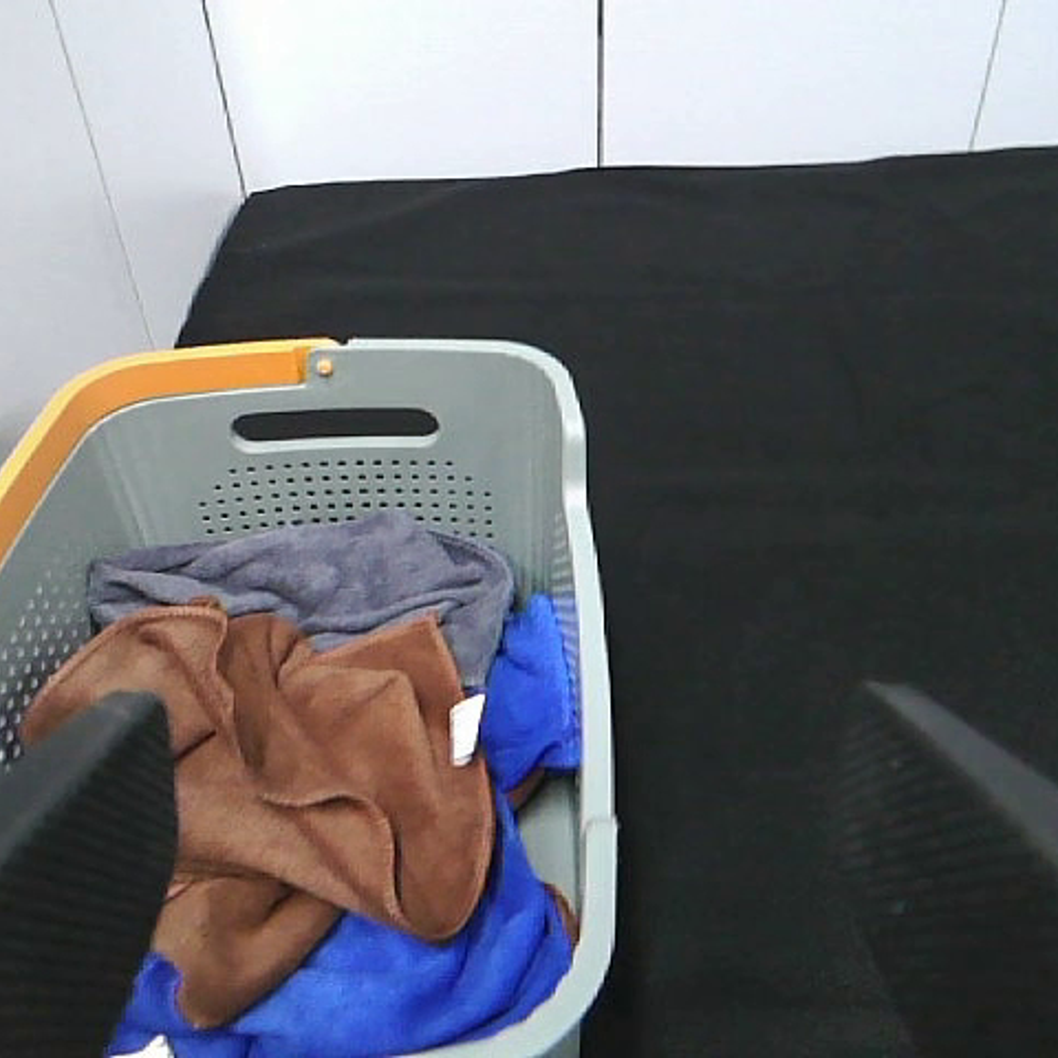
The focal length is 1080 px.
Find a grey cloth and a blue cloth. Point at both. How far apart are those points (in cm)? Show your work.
Grey cloth: at (311, 569), depth ≈ 61.6 cm
Blue cloth: at (444, 962), depth ≈ 43.7 cm
Offset across the image ≈ 16.5 cm
Depth offset = 61.6 - 43.7 = 17.9 cm
Straight-line distance = √(offset across the image² + depth offset²) = √(16.5² + 17.9²) = 24.3 cm
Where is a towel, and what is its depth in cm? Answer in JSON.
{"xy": [333, 772], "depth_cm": 47.6}
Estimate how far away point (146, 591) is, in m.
0.577
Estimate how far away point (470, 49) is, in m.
1.117
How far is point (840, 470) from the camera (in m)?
0.774
